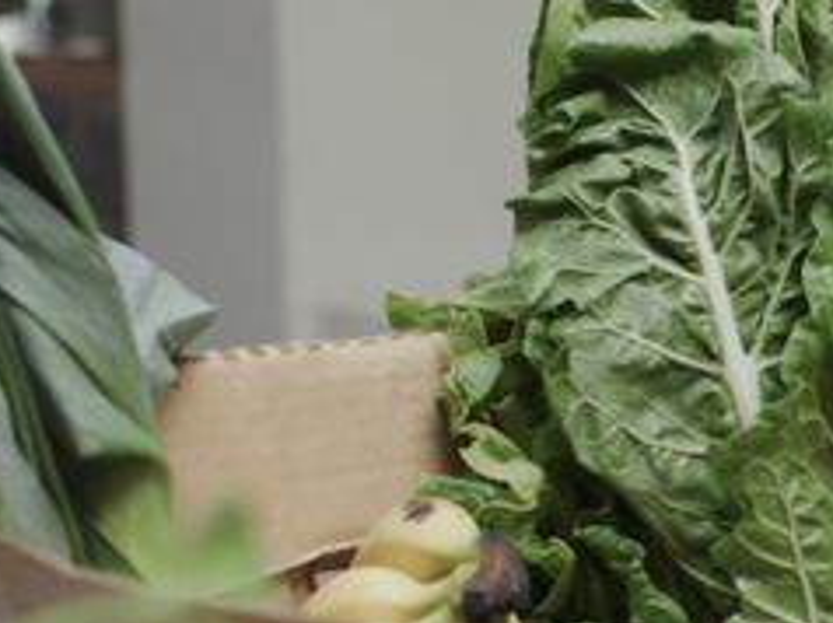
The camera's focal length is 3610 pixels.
depth at the yellow banana at (379, 600)	4ft
depth at the green leaf at (666, 264)	5ft
the surface at (796, 264)–the yellow banana at (379, 600) distance	1ft
range to the surface at (761, 561)	5ft
distance camera to the surface at (631, 484)	5ft
depth to the surface at (796, 264)	5ft
estimated depth of the surface at (456, 554)	5ft
